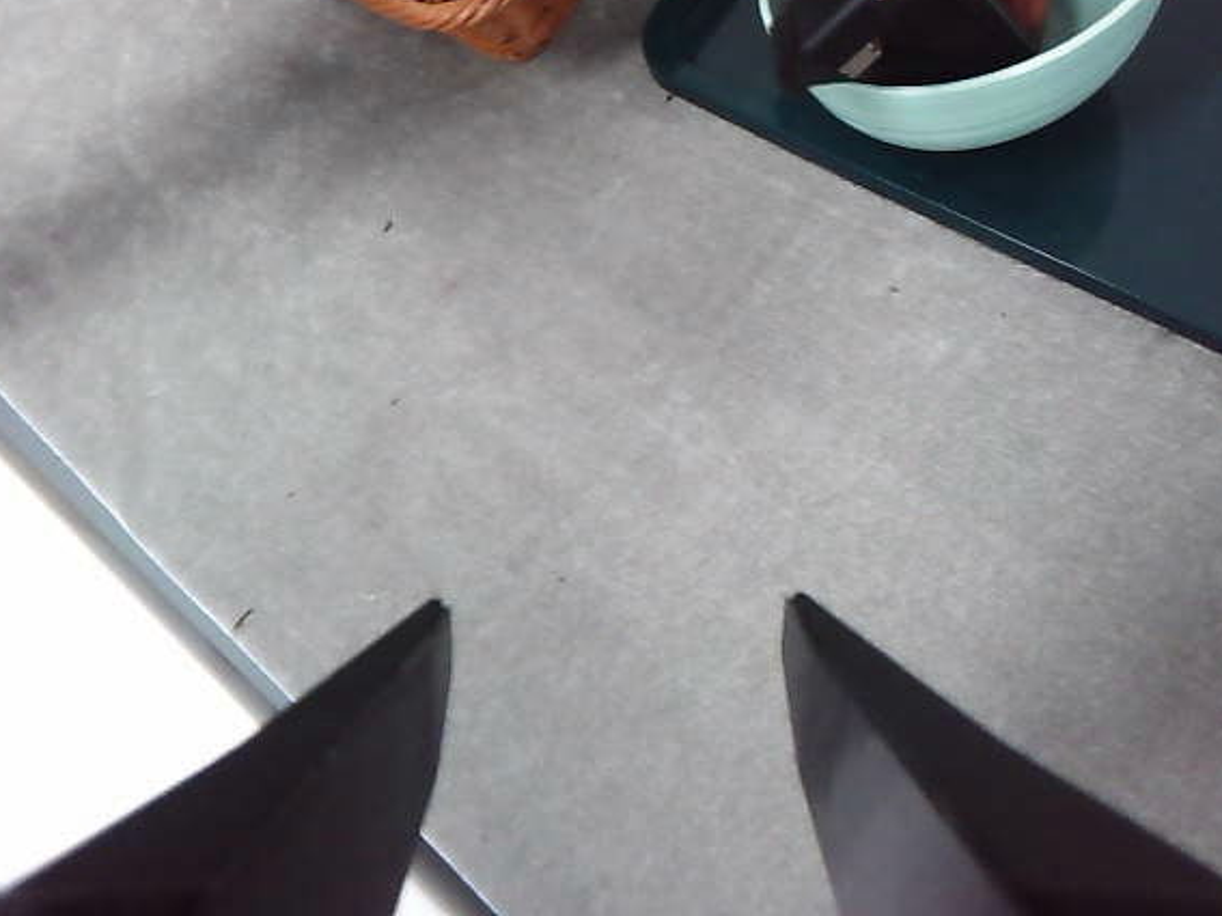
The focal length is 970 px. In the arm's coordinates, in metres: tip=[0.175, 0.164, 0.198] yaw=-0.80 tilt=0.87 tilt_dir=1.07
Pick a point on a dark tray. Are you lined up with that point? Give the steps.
Dark tray: pixel (1147, 199)
Going straight down, the gripper lands at: (815, 761)
Gap right in the picture ≈ 0.116 m
Gap up in the picture ≈ 0.161 m
Picture right, in the arm's axes = (cos(yaw), sin(yaw)) = (cos(-0.80), sin(-0.80)) = (0.697, -0.717)
Picture up, in the arm's axes = (-sin(yaw), cos(yaw)) = (0.717, 0.697)
Move = gap right × picture right + gap up × picture up = 0.116 × (0.697, -0.717) + 0.161 × (0.717, 0.697) = (0.196, 0.029) m
Target = tip + move = (0.175, 0.164) + (0.196, 0.029) = (0.371, 0.193) m
Distance to move = √(0.196² + 0.029²) = 0.198 m
Lined up (within 0.02 m)? 0.198 ≥ 0.02, so no
